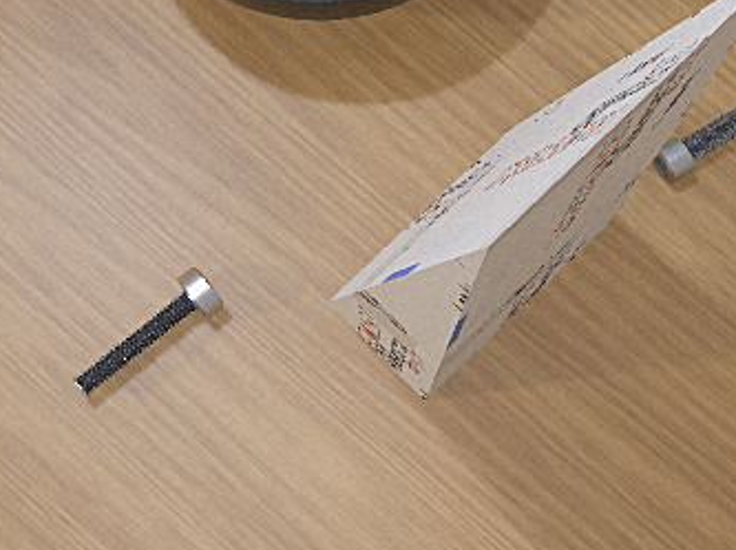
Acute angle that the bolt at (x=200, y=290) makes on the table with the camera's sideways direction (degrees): 39
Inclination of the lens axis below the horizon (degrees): 78
